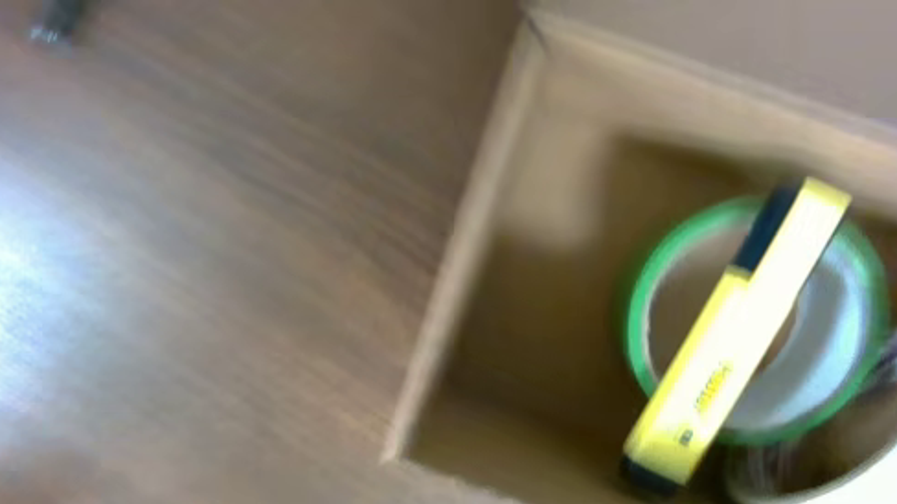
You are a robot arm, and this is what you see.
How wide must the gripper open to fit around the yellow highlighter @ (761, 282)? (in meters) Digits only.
0.024

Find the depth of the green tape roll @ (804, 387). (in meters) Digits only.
0.214

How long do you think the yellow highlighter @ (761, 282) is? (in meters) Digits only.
0.118

